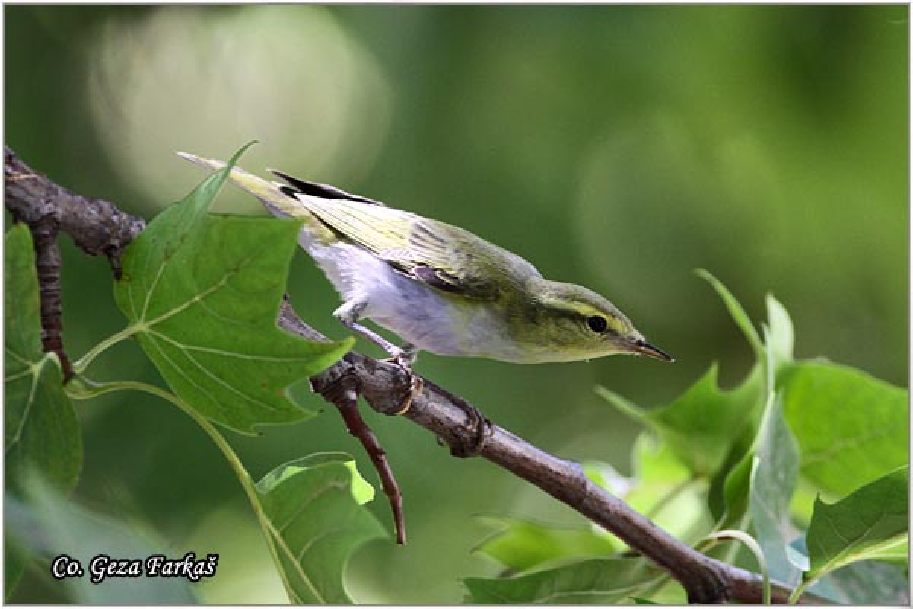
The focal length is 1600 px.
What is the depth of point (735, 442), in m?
0.508
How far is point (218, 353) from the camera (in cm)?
36.7
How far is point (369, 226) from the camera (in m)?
0.517
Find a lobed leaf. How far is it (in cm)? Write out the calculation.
Location: (218, 311)
Endpoints: (169, 207), (273, 420)
Span in the image = √((273 - 169)² + (420 - 207)²) = 237 px
Actual span ≈ 5.4 cm
Depth = focal length · actual span / span in the image = 1600 · 5.4 / 237 = 36.5 cm
